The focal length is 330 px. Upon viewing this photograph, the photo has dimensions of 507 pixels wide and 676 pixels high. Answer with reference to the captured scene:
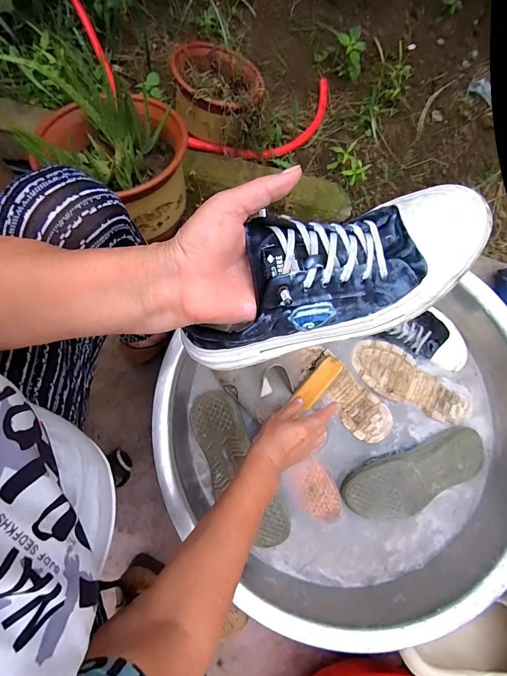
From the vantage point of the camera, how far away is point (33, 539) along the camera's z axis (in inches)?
7.81

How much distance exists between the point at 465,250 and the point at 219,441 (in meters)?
0.457

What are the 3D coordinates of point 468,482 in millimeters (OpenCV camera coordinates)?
(393, 265, 610)

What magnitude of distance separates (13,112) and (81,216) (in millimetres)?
780

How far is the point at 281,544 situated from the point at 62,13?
1331 mm

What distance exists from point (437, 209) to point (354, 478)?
0.466m

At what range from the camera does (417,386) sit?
2.068 feet

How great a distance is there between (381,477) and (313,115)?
3.088 ft

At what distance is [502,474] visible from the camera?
23.33 inches

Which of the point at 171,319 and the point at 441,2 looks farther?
the point at 441,2

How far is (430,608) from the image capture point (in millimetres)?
511

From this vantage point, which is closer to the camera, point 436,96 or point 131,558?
point 131,558

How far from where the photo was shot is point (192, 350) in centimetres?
33.2

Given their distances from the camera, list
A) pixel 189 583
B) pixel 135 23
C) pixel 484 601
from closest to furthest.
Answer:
pixel 189 583
pixel 484 601
pixel 135 23

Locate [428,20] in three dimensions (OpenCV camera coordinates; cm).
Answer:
(53.1, -96.0, 101.2)

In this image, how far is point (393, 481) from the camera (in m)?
0.570

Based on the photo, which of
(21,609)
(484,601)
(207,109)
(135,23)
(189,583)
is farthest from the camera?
(135,23)

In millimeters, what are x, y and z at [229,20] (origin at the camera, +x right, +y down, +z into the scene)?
(-71, -940, 990)

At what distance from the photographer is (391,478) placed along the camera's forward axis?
56.9 centimetres

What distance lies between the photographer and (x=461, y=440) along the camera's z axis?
1.925 ft

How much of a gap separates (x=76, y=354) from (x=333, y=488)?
476 millimetres

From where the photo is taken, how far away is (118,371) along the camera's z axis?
0.698 m

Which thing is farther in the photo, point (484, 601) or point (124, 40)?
point (124, 40)
